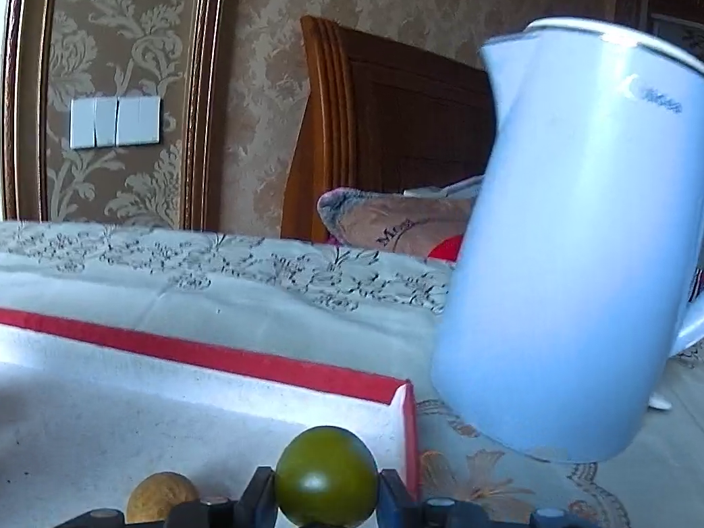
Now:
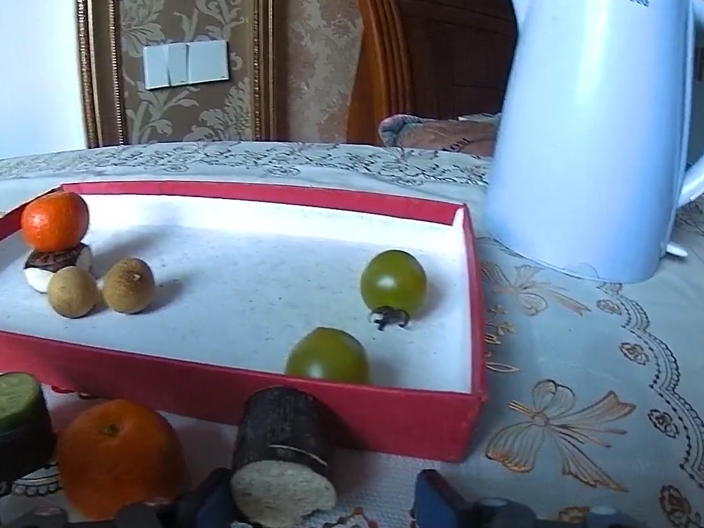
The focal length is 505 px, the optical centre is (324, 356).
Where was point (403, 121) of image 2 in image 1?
[343, 196]
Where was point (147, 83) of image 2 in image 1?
[72, 141]
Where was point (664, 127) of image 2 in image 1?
[674, 272]
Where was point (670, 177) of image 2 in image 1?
[671, 330]
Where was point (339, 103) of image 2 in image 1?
[278, 171]
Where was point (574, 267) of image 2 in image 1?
[542, 449]
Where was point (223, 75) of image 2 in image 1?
[154, 136]
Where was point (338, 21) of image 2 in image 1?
[284, 82]
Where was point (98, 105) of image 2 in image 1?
[18, 163]
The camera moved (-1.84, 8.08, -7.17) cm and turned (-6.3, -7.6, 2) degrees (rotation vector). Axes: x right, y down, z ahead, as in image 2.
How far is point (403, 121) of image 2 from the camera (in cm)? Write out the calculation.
In image 1: (343, 196)
Lens distortion: too large to triangulate
Estimated depth: about 107.4 cm
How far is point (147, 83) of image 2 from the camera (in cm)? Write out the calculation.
In image 1: (72, 141)
Lens distortion: too large to triangulate
Estimated depth: about 84.1 cm
